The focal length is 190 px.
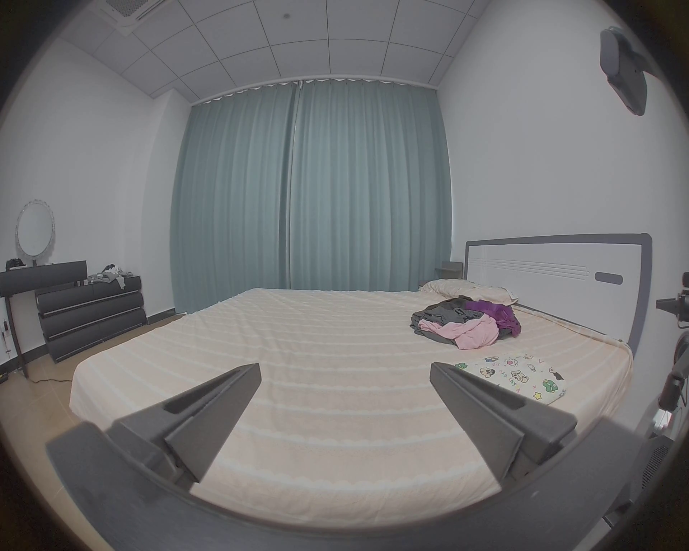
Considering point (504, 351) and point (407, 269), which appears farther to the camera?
point (407, 269)

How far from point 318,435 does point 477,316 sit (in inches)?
27.09

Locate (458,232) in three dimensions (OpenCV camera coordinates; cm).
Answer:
(118.5, -44.2, 170.4)

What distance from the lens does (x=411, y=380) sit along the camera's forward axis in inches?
16.70

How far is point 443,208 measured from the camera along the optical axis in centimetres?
181.4

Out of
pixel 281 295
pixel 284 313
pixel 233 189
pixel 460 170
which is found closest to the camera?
pixel 284 313

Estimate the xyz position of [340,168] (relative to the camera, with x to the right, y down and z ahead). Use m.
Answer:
(-0.037, -1.088, 1.732)

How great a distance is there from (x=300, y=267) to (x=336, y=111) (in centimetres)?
180.1

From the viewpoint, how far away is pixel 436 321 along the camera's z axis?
722 mm

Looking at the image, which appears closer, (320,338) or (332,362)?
(332,362)

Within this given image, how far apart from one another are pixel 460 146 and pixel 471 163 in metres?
0.297

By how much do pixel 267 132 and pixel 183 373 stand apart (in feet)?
7.553

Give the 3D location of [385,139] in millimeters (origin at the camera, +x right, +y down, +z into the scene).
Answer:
(448, -1475, 1701)

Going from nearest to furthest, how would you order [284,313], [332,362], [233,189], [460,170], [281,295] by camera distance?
1. [332,362]
2. [284,313]
3. [281,295]
4. [460,170]
5. [233,189]

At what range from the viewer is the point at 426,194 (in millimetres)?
1800

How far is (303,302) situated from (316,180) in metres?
1.270

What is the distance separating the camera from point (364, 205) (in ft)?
5.835

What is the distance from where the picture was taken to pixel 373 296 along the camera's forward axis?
1.373 meters

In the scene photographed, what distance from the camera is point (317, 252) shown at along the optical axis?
1822 mm

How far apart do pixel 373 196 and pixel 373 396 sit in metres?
1.774

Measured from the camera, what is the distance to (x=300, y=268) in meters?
1.835

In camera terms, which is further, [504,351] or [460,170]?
[460,170]

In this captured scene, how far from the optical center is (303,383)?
417mm
